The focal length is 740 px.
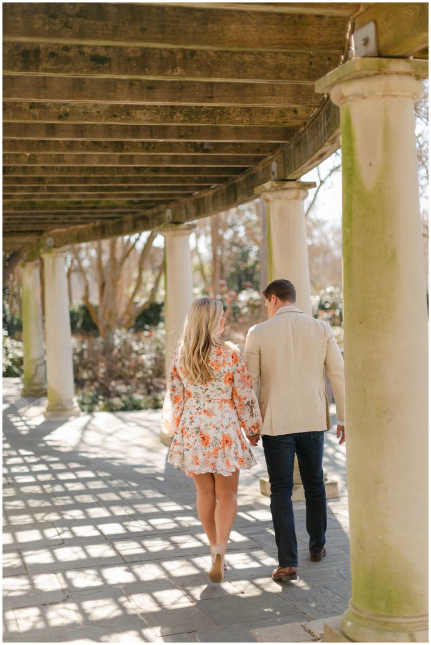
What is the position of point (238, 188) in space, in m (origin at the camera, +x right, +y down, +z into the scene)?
(0.27, -1.60, 8.83)

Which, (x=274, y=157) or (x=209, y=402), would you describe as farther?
(x=274, y=157)

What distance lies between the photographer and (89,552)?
5.77 meters

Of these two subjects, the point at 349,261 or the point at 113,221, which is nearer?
the point at 349,261

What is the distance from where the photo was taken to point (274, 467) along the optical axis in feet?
16.2

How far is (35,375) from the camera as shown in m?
17.0

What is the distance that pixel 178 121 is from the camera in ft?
21.1

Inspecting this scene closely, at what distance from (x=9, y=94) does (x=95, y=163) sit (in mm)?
2167

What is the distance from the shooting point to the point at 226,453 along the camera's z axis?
191 inches

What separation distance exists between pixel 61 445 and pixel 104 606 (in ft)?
21.3

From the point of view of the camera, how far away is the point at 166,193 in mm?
9938

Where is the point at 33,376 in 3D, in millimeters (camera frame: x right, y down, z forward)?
(-4206, 1259, 17047)

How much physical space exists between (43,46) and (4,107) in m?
1.12

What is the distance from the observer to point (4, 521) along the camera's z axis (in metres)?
6.86

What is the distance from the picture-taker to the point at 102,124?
6734mm

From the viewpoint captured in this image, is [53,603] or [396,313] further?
[53,603]

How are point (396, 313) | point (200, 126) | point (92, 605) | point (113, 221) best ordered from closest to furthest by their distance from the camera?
point (396, 313), point (92, 605), point (200, 126), point (113, 221)

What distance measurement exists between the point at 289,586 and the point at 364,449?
169 cm

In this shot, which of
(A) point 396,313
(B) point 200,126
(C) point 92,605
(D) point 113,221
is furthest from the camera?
(D) point 113,221

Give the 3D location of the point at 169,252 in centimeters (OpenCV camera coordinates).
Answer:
(-66, -100, 1065)

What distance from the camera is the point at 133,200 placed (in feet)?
34.6

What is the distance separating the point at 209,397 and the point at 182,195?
18.5 ft

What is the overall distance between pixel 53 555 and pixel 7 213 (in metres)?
6.92
